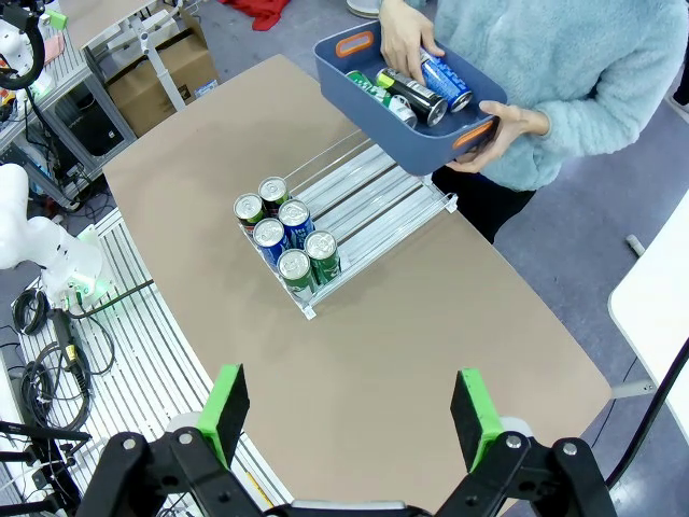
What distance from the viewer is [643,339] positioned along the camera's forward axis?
659mm

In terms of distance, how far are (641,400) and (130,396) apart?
2077 millimetres

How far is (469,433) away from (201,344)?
678 mm

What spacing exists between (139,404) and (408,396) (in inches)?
24.45

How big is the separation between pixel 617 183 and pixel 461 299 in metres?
1.822

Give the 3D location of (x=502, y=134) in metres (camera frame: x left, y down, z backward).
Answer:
(-0.232, -0.195, -0.515)

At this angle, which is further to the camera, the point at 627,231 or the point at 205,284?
the point at 627,231

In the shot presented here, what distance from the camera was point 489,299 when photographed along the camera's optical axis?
70.7 centimetres

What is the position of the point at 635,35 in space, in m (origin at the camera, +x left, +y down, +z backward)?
(-0.423, -0.336, -0.370)

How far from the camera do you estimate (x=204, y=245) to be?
2.563 feet

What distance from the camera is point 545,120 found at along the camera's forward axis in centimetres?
52.3

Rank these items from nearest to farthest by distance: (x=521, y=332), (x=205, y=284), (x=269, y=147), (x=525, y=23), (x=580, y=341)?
(x=525, y=23)
(x=521, y=332)
(x=205, y=284)
(x=269, y=147)
(x=580, y=341)

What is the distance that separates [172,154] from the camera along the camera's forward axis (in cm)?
87.7

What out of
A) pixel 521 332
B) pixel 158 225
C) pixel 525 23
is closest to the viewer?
pixel 525 23

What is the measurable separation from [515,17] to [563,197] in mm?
1578

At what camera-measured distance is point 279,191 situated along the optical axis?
670mm

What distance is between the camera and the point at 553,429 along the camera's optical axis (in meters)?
0.611

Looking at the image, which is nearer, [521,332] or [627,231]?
[521,332]

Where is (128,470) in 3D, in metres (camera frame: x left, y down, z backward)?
(0.057, 0.053, -0.081)

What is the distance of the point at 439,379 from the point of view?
0.661 meters

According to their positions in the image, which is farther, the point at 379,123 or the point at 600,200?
the point at 600,200

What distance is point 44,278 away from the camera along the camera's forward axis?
790mm

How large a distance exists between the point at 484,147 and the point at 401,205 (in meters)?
0.259
